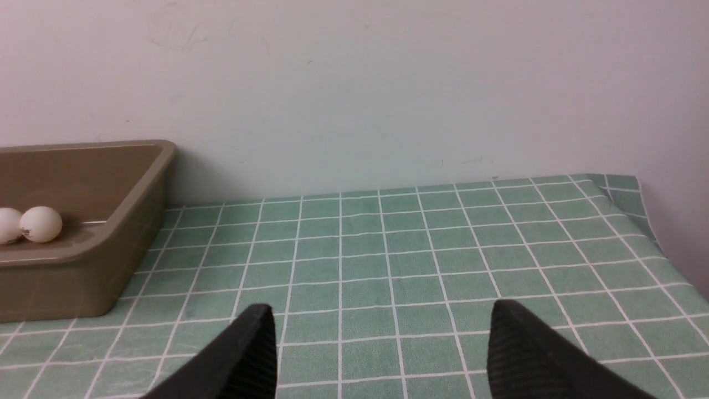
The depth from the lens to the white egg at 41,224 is 55.0 cm.
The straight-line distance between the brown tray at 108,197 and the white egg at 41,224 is 7.4 cm.
